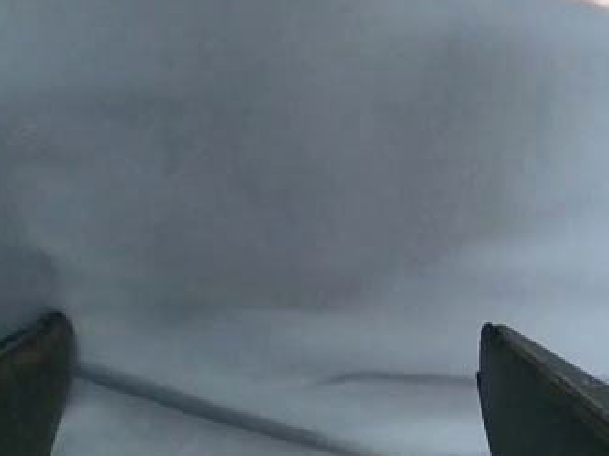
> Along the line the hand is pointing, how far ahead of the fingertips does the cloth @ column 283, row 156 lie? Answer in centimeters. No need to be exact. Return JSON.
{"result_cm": 3}
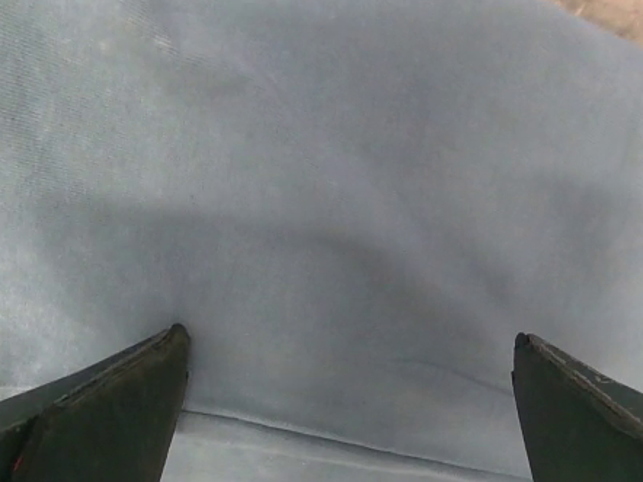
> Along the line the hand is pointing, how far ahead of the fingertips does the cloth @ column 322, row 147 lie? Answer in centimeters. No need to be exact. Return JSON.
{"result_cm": 3}
